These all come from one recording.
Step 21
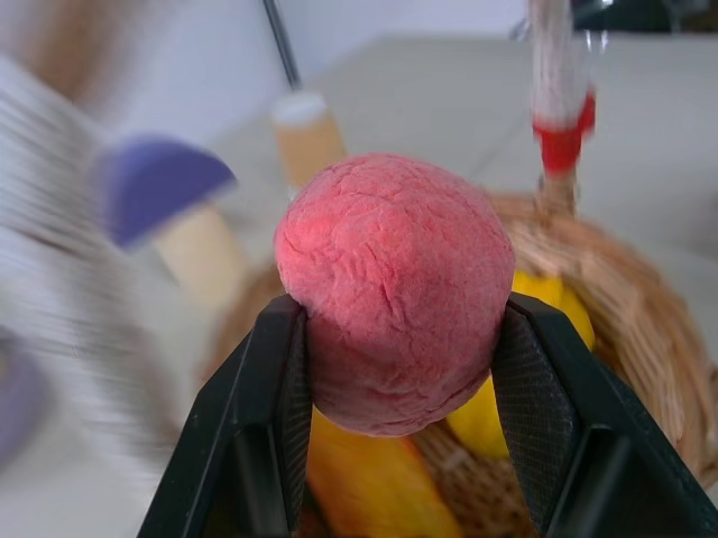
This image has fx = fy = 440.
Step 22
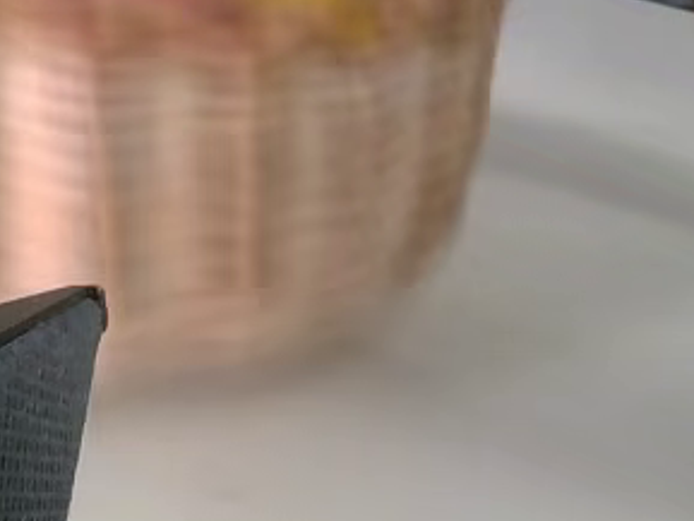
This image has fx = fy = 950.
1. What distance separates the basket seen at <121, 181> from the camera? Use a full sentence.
Measured from the camera, the basket seen at <121, 181> is 8.5 inches away.
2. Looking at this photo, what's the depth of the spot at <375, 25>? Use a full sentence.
From the viewpoint of this photo, the spot at <375, 25> is 8.8 inches away.
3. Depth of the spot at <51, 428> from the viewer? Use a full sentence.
From the look of it, the spot at <51, 428> is 3.4 inches from the camera.
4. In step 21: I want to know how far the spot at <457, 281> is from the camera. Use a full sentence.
From the lens, the spot at <457, 281> is about 3.2 inches away.
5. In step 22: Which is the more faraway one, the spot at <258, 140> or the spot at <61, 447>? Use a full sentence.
Of the spot at <258, 140> and the spot at <61, 447>, the one farther from the camera is the spot at <258, 140>.
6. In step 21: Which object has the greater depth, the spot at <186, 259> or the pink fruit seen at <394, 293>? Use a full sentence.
Measured from the camera, the farther of the spot at <186, 259> and the pink fruit seen at <394, 293> is the spot at <186, 259>.
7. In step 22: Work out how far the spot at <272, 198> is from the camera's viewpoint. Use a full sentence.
The photo places the spot at <272, 198> at a depth of 9.1 inches.
